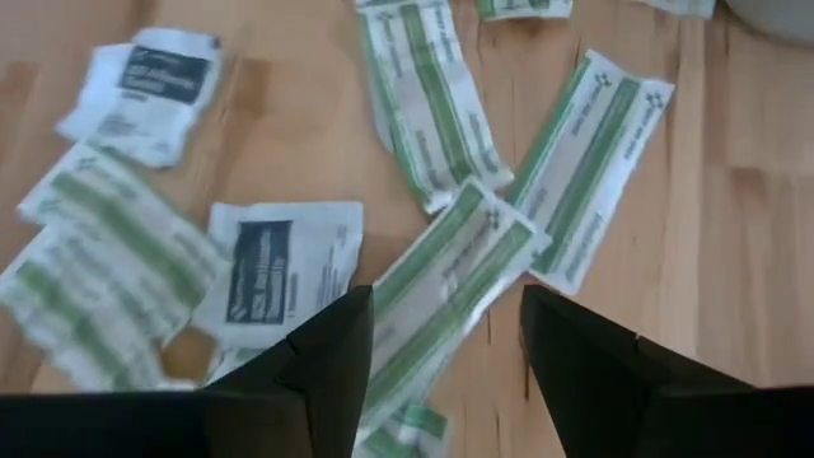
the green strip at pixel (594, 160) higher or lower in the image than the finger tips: Higher.
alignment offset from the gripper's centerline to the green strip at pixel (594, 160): Right: 0.054 m, up: 0.027 m.
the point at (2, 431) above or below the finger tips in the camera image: Below.
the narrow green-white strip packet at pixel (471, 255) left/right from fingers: Right: 0.009 m.
